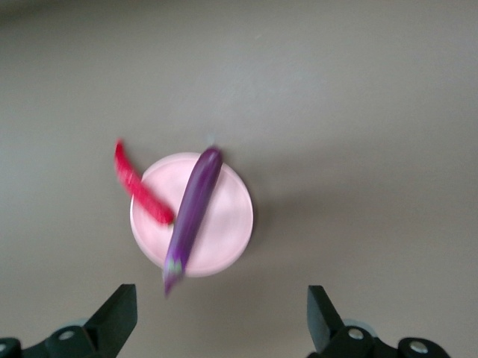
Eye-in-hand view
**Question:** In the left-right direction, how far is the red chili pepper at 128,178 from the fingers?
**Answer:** left by 7 inches

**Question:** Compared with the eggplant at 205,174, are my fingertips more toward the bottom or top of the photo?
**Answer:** bottom

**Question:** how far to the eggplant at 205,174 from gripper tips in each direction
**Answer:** left by 2 inches, up by 2 inches, forward by 11 inches

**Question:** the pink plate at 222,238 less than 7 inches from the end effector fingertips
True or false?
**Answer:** false

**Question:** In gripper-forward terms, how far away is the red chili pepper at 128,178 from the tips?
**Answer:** 12 inches

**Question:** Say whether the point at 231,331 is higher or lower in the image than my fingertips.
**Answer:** lower

